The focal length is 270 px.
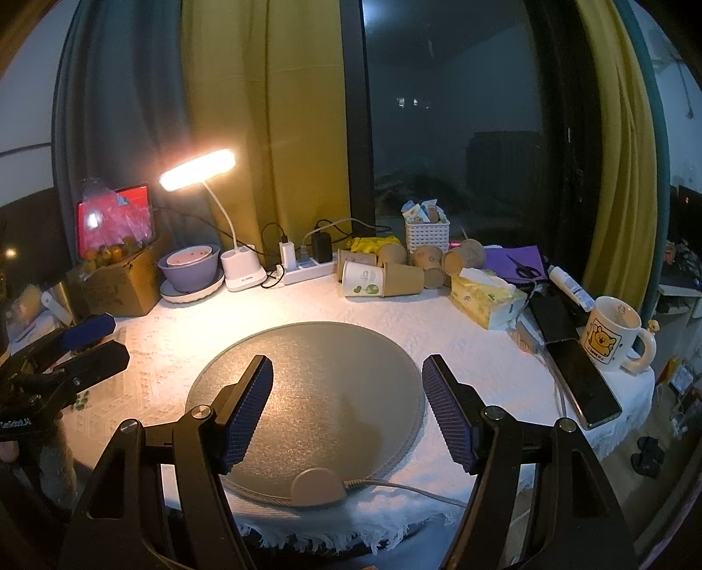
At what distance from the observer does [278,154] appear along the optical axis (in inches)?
21.80

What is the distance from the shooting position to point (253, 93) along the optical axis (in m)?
0.47

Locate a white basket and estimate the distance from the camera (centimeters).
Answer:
(427, 235), 59.1 centimeters

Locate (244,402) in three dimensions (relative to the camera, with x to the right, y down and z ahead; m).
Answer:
(-0.036, 0.040, 0.083)

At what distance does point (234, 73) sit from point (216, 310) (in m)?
0.53

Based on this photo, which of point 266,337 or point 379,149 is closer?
point 266,337

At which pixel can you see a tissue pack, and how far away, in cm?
[486,298], 39.7 cm

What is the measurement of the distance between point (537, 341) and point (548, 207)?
0.87 metres

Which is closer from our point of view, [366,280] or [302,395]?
[302,395]

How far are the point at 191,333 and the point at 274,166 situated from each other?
1.337ft

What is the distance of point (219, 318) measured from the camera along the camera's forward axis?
496 millimetres

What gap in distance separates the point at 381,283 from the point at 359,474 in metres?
0.35

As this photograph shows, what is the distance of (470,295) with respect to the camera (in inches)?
17.00

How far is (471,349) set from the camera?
0.37m

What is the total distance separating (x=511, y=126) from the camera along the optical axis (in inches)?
27.97

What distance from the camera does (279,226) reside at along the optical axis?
613 mm

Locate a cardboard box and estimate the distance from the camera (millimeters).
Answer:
[116,284], 442 millimeters

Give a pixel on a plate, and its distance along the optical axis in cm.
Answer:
(191, 296), 54.2 cm

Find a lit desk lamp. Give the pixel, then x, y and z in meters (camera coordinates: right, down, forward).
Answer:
(200,169), at (-0.274, -0.220, 0.416)

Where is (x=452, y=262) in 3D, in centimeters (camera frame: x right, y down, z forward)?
(20.7, -4.7, 50.3)

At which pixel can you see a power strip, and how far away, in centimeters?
(303, 272), 62.7 centimeters

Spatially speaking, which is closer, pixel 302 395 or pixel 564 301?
pixel 302 395

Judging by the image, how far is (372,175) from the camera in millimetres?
668
